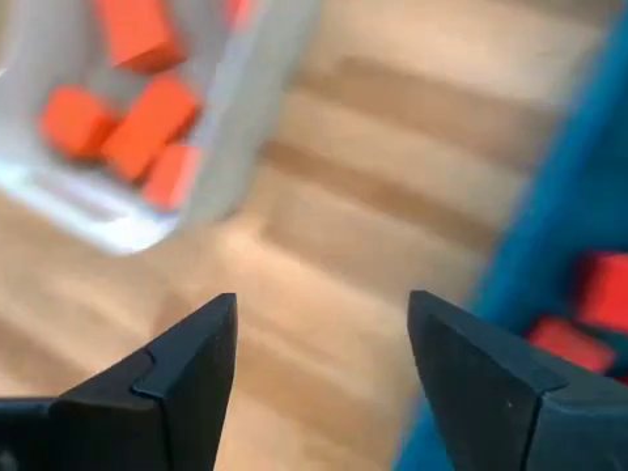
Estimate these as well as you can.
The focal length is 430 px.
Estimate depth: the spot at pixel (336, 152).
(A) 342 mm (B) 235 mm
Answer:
(B) 235 mm
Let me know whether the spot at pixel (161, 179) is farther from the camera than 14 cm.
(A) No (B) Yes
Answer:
(B) Yes
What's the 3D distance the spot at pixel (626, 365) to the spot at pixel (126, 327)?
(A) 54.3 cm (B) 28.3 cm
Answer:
(B) 28.3 cm
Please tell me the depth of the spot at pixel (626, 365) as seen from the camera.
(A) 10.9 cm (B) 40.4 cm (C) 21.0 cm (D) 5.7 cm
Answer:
(C) 21.0 cm
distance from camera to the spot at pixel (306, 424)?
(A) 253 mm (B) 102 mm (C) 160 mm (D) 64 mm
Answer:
(A) 253 mm
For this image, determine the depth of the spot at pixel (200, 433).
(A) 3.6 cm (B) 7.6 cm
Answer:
(B) 7.6 cm
